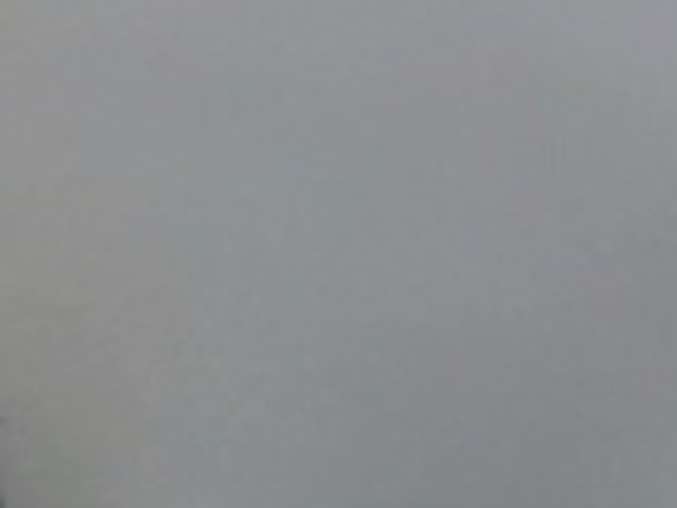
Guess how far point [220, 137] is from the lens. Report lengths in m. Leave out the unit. 0.30
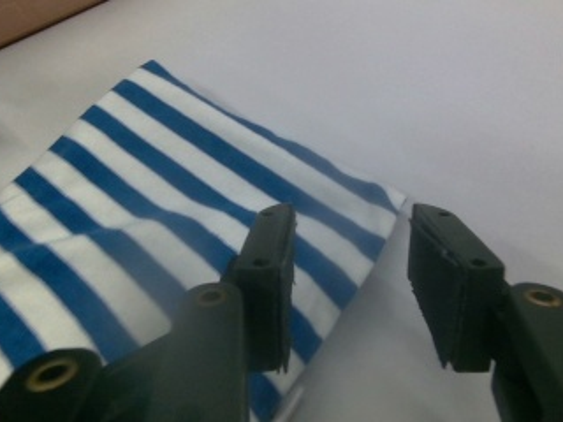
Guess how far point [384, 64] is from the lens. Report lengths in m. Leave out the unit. 0.20
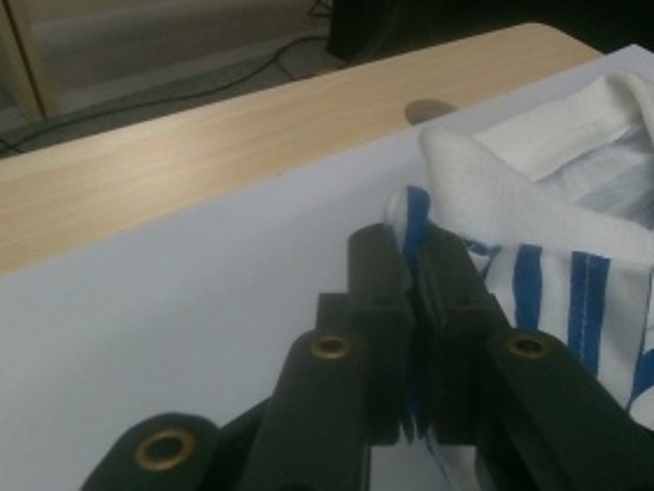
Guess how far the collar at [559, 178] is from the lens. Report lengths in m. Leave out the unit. 0.18
